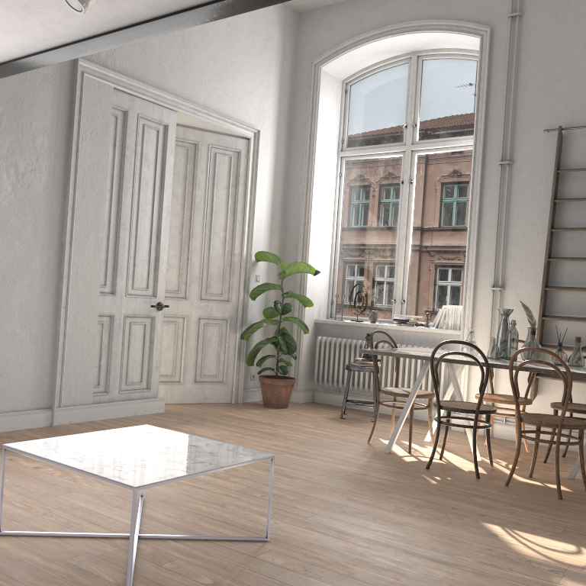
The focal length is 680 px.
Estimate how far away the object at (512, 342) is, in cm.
506.6
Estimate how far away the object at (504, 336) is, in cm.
521.5
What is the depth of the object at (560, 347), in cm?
485.0
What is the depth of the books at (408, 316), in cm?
713.0
